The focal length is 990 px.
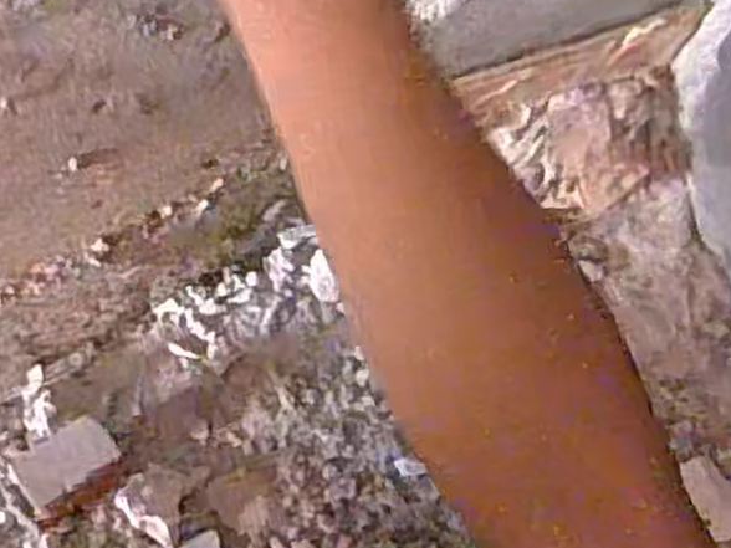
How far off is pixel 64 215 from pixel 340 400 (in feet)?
0.813

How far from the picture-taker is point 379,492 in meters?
0.663

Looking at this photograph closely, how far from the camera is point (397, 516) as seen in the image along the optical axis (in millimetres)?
656

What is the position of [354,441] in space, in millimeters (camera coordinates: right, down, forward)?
(-8, 117, 677)

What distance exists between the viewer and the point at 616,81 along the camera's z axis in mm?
667

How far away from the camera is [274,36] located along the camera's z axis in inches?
11.12

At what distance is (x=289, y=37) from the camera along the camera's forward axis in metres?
0.284

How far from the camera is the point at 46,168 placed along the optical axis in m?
0.481

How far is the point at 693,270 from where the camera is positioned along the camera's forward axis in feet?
2.397

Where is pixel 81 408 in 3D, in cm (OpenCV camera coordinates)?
(-19.9, 9.5, 68.3)

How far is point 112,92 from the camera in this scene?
46.5 cm

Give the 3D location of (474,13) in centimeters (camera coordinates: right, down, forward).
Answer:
(5.8, -13.9, 54.8)

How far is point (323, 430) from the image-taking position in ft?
2.241

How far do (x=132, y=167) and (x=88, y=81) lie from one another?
0.085 metres
